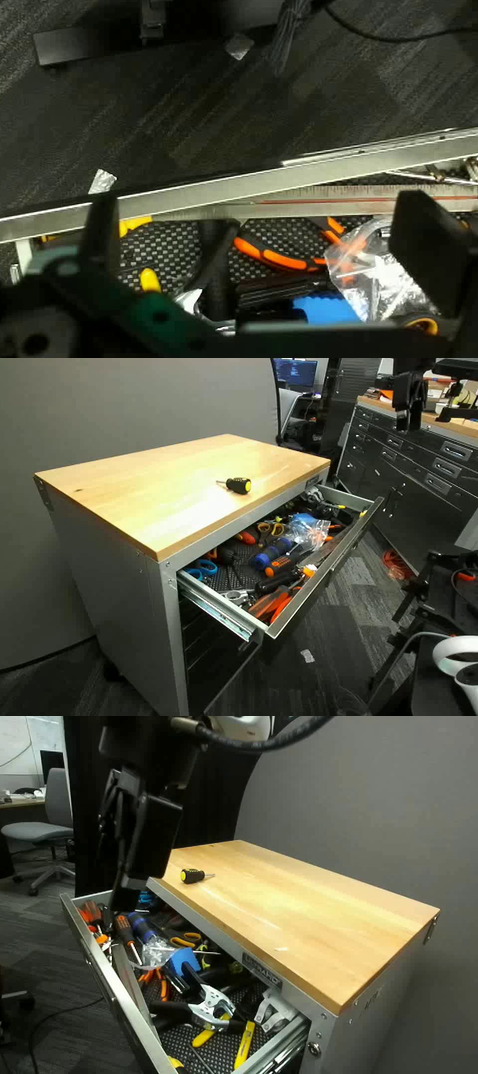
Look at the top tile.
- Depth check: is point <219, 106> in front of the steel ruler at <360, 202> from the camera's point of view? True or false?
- False.
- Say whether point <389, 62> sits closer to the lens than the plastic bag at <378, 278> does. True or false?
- False.
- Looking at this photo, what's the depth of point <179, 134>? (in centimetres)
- The camera is 146.6 cm from point <179, 134>.
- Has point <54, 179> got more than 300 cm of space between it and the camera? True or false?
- False.
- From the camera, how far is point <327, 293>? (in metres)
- The camera is 0.543 m from point <327, 293>.
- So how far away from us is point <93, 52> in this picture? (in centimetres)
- The depth is 136.8 cm.
